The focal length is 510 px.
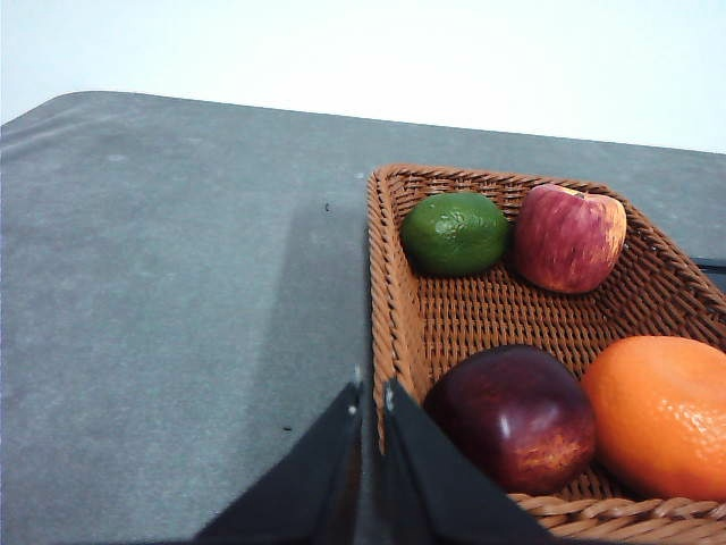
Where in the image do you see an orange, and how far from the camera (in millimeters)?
(664,414), 204 millimeters

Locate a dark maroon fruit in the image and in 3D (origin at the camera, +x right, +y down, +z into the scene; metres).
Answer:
(514, 414), at (0.051, 0.053, 0.192)

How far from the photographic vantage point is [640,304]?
1.080 ft

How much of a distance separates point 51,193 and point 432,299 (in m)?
0.332

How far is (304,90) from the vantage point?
27.26 inches

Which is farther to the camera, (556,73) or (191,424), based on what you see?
(556,73)

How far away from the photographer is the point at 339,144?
24.30 inches

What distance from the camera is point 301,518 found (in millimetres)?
73

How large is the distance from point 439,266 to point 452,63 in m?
0.432

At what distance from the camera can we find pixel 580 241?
0.327 metres

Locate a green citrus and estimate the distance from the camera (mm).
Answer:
[454, 234], 337 mm

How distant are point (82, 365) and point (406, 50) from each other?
0.550 metres

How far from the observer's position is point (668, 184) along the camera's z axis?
621mm

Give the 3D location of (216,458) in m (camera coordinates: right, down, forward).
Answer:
(-0.075, 0.086, 0.239)

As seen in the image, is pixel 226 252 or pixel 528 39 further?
pixel 528 39

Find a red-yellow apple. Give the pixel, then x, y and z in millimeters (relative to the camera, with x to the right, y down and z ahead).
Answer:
[568, 239], at (122, -21, 329)

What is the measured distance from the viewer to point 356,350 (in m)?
0.311

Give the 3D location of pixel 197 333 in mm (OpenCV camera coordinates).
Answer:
(-108, 37, 310)

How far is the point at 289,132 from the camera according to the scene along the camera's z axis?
0.634m

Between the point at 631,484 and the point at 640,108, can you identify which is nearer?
the point at 631,484

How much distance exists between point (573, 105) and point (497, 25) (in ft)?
0.504
